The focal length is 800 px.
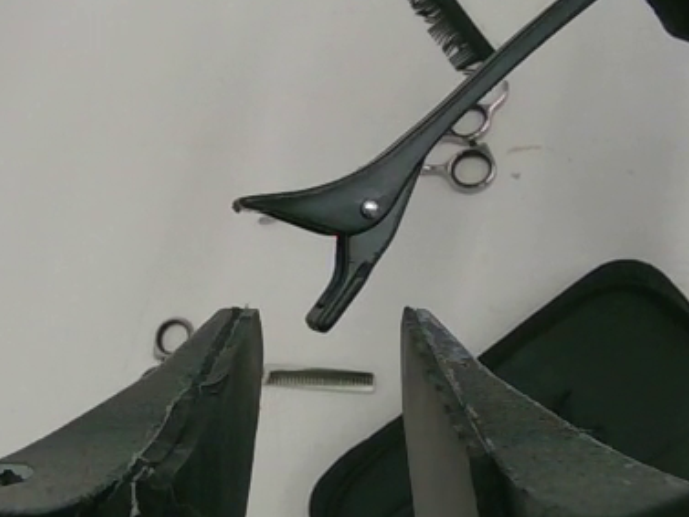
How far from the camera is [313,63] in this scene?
19.95 inches

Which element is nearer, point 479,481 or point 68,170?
point 479,481

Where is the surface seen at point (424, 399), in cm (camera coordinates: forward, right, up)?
(10.7, 1.1, -1.9)

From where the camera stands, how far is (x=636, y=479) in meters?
0.072

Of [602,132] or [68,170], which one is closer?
[602,132]

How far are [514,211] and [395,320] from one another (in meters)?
0.090

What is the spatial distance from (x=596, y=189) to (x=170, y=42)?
1.031ft

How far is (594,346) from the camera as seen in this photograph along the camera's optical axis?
378 mm

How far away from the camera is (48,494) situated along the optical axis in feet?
0.212

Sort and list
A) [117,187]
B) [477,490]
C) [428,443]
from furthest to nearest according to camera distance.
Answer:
[117,187] → [428,443] → [477,490]

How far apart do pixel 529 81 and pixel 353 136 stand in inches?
4.29

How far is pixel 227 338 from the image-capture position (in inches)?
4.77

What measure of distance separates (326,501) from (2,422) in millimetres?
242

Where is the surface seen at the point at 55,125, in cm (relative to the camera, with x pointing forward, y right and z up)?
(56.9, -21.3, 9.7)

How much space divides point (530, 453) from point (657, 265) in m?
0.351

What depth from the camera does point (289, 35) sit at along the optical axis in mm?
519

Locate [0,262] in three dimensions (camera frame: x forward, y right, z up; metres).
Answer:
(0.547, -0.244, -0.004)

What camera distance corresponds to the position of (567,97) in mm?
444

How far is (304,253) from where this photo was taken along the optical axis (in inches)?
18.45

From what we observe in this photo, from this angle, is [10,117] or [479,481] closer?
[479,481]

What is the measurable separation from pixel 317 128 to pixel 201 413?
0.411 m

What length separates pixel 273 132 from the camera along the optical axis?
0.501 meters

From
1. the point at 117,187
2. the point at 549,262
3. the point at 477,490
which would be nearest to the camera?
the point at 477,490
